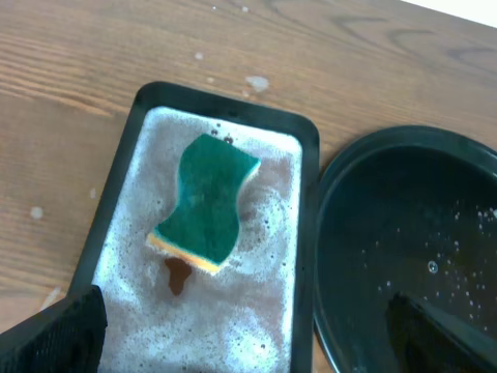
left or right from the fingertips to the small rectangular tray at <174, 338>: left
the sponge at <195, 234> fingertip range: 8 in
the small rectangular tray at <174, 338> approach depth from fingertips: 5 in
